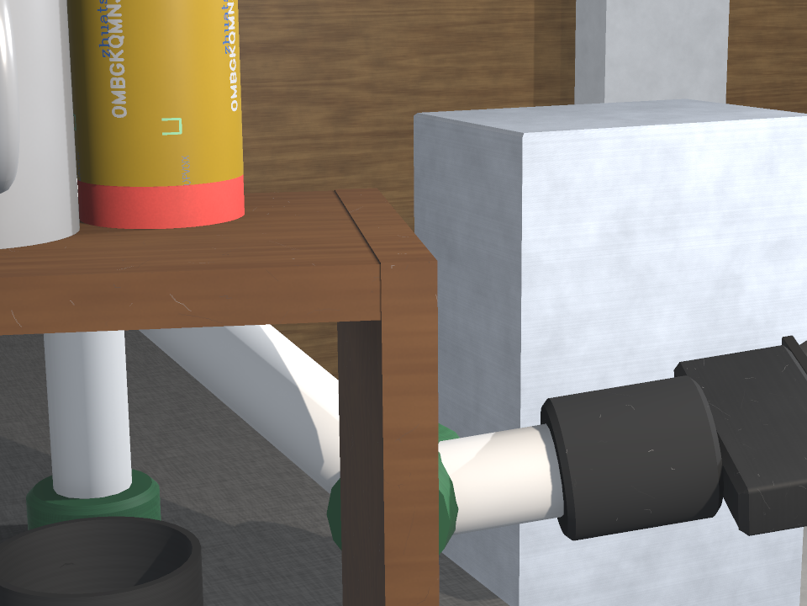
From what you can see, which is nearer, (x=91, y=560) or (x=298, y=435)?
(x=91, y=560)

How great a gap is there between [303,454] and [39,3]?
0.27 m

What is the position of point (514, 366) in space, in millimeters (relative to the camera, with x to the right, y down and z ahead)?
(125, 72, 1686)

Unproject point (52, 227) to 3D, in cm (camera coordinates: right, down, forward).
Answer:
(-11.8, -2.5, 50.2)

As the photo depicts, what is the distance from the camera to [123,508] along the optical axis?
2.671 feet

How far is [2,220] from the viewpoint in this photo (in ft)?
1.60

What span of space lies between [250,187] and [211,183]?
317.5cm

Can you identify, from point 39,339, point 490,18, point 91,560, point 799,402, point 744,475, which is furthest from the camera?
point 490,18

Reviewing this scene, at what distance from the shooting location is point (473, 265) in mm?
1754

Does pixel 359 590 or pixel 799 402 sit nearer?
pixel 359 590

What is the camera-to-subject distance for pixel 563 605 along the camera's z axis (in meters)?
1.76

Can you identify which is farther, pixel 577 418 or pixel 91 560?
pixel 577 418

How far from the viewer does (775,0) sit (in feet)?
13.63

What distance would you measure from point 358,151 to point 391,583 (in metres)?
3.33

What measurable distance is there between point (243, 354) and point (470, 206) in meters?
1.07

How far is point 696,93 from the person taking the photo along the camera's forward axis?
3627 mm

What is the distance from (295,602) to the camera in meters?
0.77

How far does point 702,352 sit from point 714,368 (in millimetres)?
1067

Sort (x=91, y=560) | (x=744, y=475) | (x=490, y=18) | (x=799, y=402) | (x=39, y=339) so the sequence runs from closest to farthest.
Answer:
(x=91, y=560)
(x=744, y=475)
(x=799, y=402)
(x=39, y=339)
(x=490, y=18)

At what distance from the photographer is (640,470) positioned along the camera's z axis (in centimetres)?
65.9

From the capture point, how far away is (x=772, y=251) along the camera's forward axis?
5.860ft

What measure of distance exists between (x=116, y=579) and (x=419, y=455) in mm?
153

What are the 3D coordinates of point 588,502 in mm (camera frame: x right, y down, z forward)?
(82, 88, 661)
